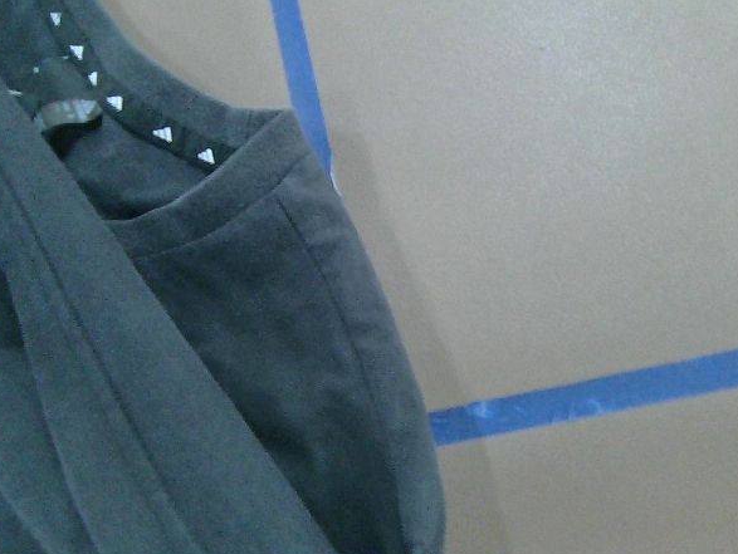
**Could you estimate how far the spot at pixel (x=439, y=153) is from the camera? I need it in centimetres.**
18.5 centimetres.

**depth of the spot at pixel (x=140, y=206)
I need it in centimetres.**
19.4 centimetres.

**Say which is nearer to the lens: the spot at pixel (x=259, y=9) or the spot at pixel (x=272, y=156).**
The spot at pixel (x=272, y=156).

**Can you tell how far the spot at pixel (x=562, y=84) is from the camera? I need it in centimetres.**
18.2 centimetres.

